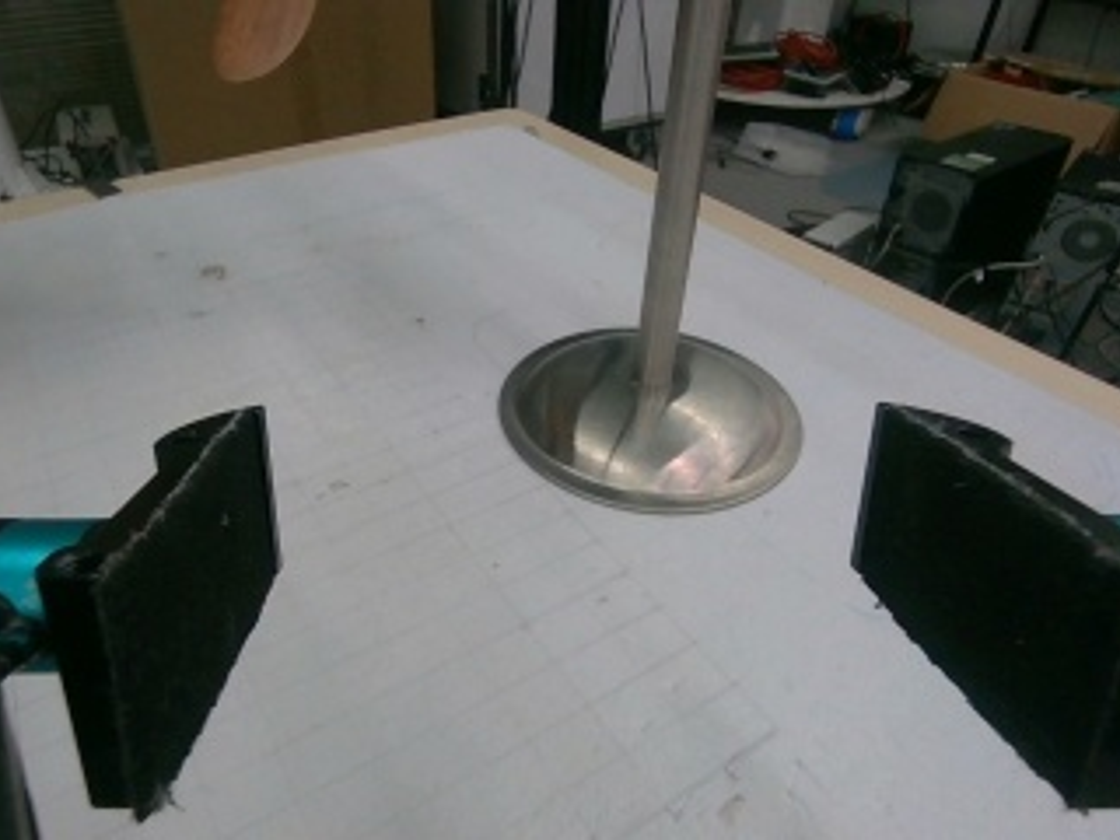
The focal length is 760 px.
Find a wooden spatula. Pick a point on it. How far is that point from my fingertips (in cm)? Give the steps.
Where the fingertips would meet: at (545, 463), depth: about 11.2 cm
Wooden spatula: at (246, 43), depth: about 32.6 cm
Forward = object depth - fingertip depth = 32.6 - 11.2 = 21.4 cm
Right of the fingertips: about -11.2 cm
Down from the fingertips: about -16.8 cm
Distance = sqrt(forward^2 + right^2 + down^2) = sqrt(21.4^2 + (-11.2)^2 + (-16.8)^2) = 29.4 cm
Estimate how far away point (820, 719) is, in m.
0.25
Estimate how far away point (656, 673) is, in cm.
26.2
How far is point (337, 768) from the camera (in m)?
0.24
